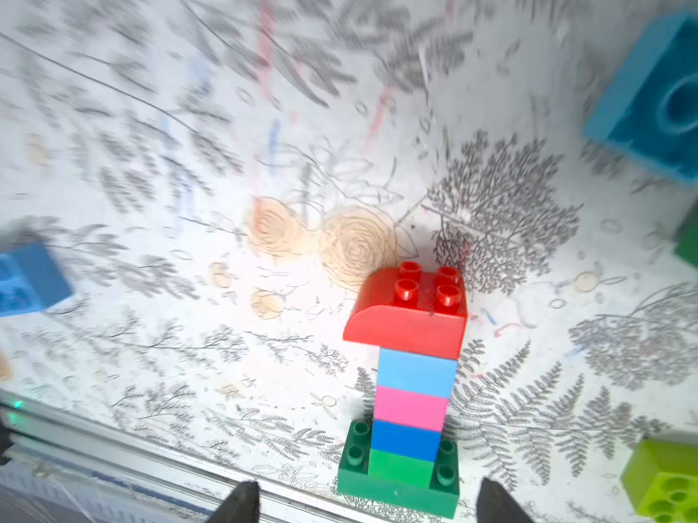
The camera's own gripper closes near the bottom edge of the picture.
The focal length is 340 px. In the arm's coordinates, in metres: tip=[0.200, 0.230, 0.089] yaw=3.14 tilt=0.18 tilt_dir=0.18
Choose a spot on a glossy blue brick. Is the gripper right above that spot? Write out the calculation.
Glossy blue brick: at (686, 94)
Spot straight below the gripper: (393, 368)
Error right in the picture ~ 0.079 m
Error up in the picture ~ 0.093 m
Picture right, in the arm's axes = (cos(yaw), sin(yaw)) = (cos(3.14), sin(3.14)) = (-1.000, 0.002)
Picture up, in the arm's axes = (-sin(yaw), cos(yaw)) = (-0.002, -1.000)
Move = error right * picture right + error up * picture up = 0.079 * (-1.000, 0.002) + 0.093 * (-0.002, -1.000) = (-0.079, -0.093) m
Goal = tip + move = (0.200, 0.230) + (-0.079, -0.093) = (0.121, 0.137) m
Length of the move = sqrt((-0.079)**2 + (-0.093)**2) = 0.122 m
Lined up (within 0.02 m)? 0.122 >= 0.02, so no
